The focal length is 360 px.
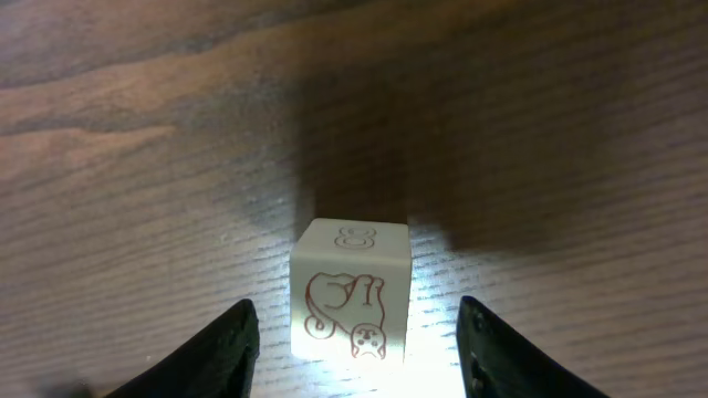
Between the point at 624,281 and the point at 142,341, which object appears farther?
the point at 142,341

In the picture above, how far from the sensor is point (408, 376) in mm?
128

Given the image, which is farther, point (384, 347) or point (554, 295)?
point (554, 295)

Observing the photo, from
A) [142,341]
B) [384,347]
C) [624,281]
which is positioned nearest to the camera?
[384,347]

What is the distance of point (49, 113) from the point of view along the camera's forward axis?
120 mm

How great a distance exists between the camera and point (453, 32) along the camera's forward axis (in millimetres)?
100

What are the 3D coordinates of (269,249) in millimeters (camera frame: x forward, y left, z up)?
(122, 28, -18)

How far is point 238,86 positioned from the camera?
0.110m

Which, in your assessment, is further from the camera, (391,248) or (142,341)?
(142,341)

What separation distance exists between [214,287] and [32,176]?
2.99 inches

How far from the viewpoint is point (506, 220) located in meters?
0.110

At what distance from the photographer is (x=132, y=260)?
0.130 metres

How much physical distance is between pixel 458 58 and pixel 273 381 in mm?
129

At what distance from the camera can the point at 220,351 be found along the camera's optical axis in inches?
2.90

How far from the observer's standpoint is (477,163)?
107 millimetres

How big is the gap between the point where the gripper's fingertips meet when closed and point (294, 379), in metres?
0.056

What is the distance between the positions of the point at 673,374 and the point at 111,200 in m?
0.198

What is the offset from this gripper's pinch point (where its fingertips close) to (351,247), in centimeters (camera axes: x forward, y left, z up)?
(-0.1, 0.0, 2.2)

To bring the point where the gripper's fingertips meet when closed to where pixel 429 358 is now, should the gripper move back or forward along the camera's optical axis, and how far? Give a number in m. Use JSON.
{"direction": "forward", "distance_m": 0.031}

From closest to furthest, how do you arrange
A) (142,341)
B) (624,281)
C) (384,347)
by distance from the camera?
(384,347) < (624,281) < (142,341)

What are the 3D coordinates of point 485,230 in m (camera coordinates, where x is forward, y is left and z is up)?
(0.112, -0.042, -0.010)

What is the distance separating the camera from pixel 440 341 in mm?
123

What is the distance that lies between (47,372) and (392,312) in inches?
6.11

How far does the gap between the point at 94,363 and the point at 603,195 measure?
0.639 ft

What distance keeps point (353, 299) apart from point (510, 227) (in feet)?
0.184

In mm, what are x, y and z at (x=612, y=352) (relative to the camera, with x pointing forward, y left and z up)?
(117, -86, -51)

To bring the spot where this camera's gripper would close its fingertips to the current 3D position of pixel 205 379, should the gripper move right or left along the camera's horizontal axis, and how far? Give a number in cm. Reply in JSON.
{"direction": "left", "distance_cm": 2.7}
